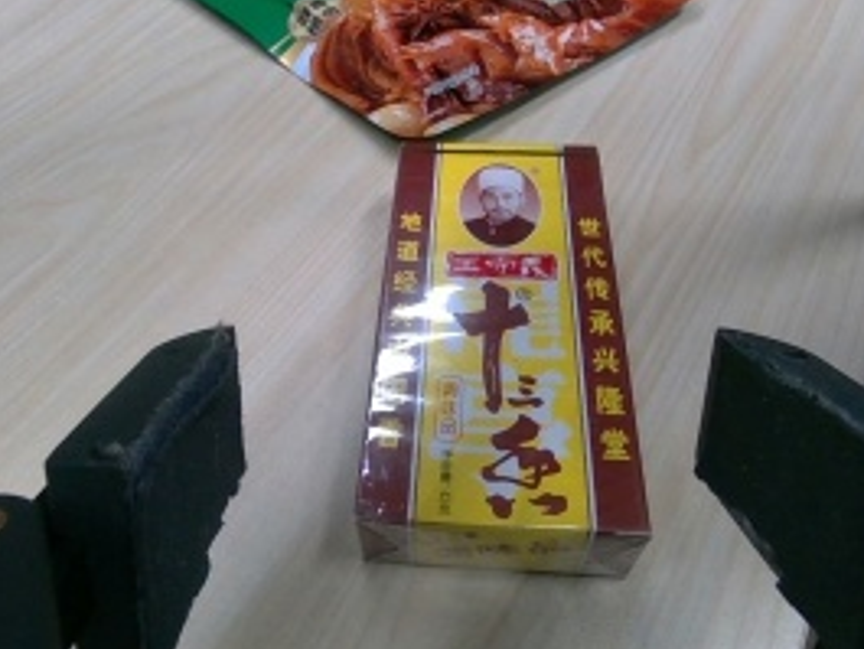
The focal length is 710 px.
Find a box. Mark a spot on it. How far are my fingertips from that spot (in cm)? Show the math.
Where the fingertips would meet: at (471, 376), depth ≈ 11.4 cm
Box: at (500, 467), depth ≈ 14.5 cm
Ahead = object depth - fingertip depth = 14.5 - 11.4 = 3.1 cm
Right of the fingertips ≈ 0.9 cm
Down from the fingertips ≈ 2.1 cm
Distance = sqrt(ahead^2 + right^2 + down^2) = sqrt(3.1^2 + 0.9^2 + 2.1^2) = 3.9 cm
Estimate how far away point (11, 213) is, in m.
0.23
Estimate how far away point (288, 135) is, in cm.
25.3
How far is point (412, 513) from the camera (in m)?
0.14
